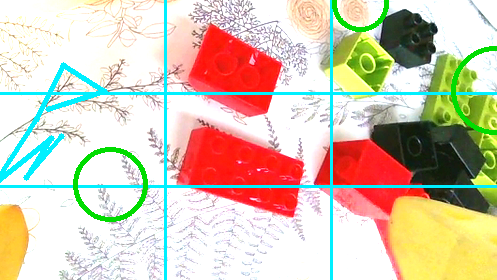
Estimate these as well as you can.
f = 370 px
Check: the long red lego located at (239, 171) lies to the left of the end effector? no
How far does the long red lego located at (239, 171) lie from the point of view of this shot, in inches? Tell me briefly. Its depth is about 7.4 in.
